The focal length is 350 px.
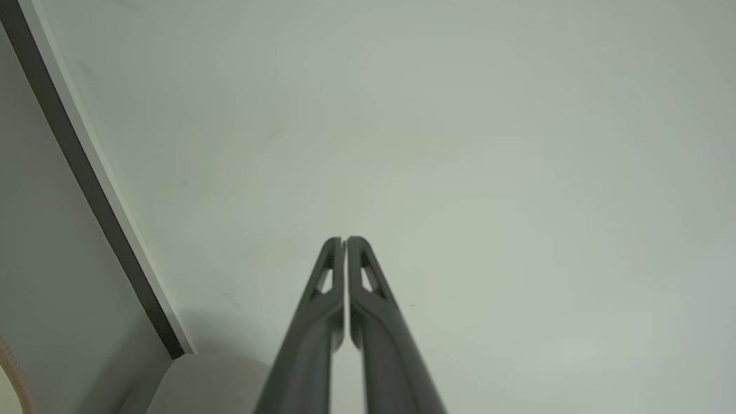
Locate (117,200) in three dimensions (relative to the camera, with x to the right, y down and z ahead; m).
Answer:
(-0.465, -0.013, 0.594)

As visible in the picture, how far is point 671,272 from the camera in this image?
0.734 meters

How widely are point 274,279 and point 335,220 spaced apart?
7.86 inches

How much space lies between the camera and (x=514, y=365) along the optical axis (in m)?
0.873

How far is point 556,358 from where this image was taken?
86.3 cm

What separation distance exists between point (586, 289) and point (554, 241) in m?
0.161

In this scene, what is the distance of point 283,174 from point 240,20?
243mm

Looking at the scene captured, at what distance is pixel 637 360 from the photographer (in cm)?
87.7

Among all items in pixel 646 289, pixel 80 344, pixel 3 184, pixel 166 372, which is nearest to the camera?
pixel 3 184

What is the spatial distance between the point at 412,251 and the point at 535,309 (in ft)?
1.071

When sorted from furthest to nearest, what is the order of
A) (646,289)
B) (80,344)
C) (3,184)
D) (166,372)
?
(646,289) > (166,372) > (80,344) > (3,184)

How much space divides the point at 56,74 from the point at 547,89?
2.489ft

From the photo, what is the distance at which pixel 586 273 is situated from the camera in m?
0.730

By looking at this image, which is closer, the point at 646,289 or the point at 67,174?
the point at 67,174

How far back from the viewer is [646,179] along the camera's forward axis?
0.630 meters

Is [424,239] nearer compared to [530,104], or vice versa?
[530,104]

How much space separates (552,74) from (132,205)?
75.5 cm

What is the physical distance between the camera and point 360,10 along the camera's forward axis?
19.04 inches

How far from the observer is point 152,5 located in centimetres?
46.0

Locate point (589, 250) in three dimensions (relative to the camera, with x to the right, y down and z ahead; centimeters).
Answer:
(43.4, 8.6, 70.2)

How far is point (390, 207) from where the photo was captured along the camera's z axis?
0.640m

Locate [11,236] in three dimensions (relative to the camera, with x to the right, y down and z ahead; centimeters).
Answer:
(-52.7, 4.3, 44.5)

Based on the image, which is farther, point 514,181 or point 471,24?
point 514,181
